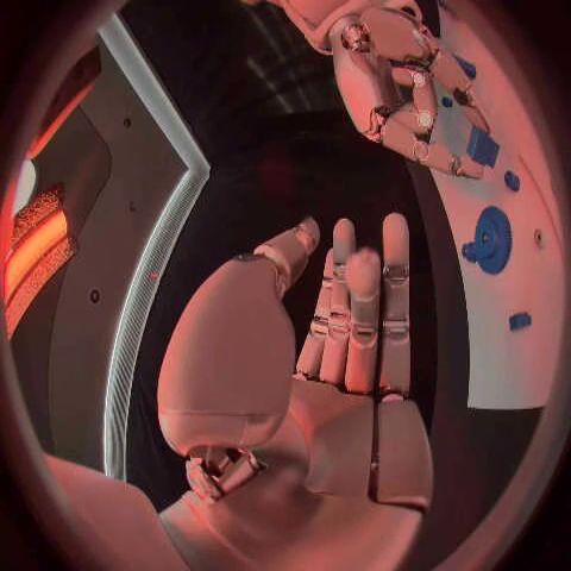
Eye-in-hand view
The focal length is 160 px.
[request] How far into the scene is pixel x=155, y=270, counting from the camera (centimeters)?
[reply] 108.5 centimetres
